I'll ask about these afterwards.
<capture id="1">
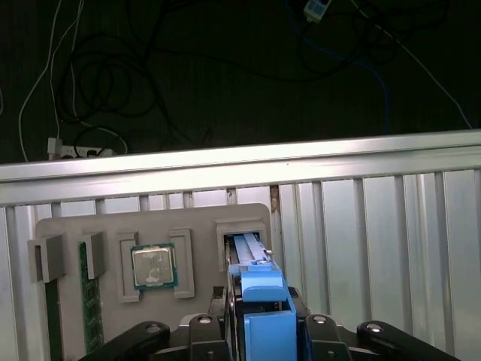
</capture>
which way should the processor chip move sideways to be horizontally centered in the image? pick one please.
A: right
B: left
A

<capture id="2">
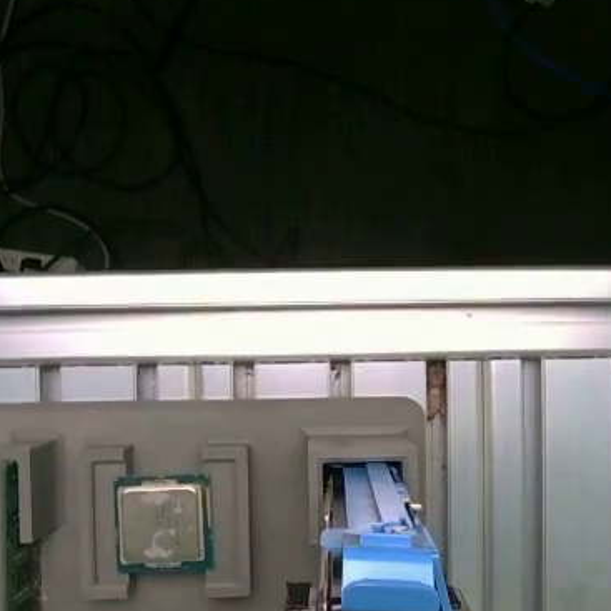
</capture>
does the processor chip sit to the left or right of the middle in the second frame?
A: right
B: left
B

